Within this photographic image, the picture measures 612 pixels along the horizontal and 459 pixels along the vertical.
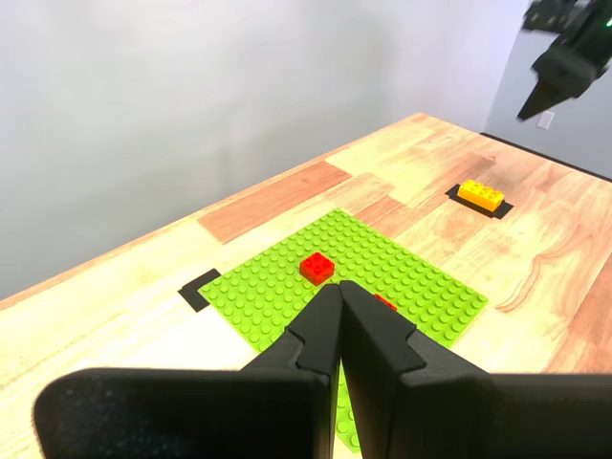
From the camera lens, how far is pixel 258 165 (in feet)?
4.43

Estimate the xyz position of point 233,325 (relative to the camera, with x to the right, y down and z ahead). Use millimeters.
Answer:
(-77, 108, 419)

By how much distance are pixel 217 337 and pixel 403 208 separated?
1.167ft

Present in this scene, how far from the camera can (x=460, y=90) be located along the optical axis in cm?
207.2

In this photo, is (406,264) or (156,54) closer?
(406,264)

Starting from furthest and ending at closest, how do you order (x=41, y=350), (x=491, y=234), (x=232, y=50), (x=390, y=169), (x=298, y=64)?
(x=298, y=64) > (x=232, y=50) > (x=390, y=169) > (x=491, y=234) > (x=41, y=350)

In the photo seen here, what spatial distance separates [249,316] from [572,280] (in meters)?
0.42

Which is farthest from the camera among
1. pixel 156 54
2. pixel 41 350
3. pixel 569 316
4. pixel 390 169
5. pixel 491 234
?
pixel 156 54

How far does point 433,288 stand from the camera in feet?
1.54

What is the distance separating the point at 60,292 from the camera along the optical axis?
0.45 m

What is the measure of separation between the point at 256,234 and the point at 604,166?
2.58 metres

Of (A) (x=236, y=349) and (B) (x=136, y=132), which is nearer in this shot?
(A) (x=236, y=349)

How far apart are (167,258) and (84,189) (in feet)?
2.03

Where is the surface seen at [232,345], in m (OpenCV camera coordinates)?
(-0.075, 0.125, 0.400)

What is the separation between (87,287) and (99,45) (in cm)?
63.4

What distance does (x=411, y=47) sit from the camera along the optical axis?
1.59 m

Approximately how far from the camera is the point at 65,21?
76.6cm

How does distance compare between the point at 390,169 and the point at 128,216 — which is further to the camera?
the point at 128,216

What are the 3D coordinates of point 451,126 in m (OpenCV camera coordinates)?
(0.347, -0.238, 0.875)

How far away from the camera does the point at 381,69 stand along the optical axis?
153.5 centimetres

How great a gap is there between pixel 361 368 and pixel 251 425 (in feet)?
0.15

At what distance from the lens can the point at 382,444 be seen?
6.6 centimetres

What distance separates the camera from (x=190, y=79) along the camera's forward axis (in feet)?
3.33
